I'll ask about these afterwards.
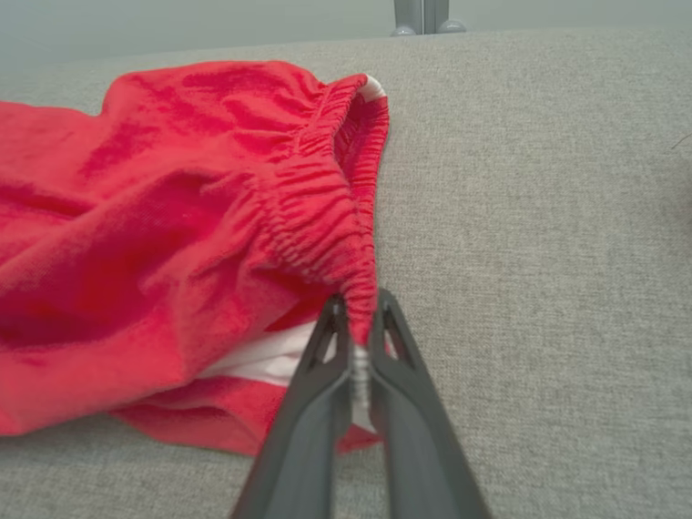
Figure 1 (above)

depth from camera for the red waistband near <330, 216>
approximately 12 cm
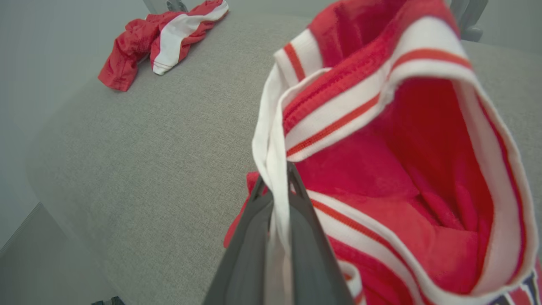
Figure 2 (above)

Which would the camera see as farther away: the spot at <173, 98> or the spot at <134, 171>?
the spot at <173, 98>
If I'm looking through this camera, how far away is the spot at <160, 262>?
approximately 20 cm
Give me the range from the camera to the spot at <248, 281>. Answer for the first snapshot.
approximately 13 cm
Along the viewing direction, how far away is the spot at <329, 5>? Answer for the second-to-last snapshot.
approximately 62 cm
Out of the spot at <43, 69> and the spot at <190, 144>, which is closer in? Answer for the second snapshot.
the spot at <190, 144>
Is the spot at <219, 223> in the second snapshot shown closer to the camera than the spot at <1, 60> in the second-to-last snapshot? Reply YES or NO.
YES
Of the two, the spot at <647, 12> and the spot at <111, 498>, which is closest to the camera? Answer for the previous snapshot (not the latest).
the spot at <111, 498>
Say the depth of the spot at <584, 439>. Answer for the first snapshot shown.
approximately 14 cm
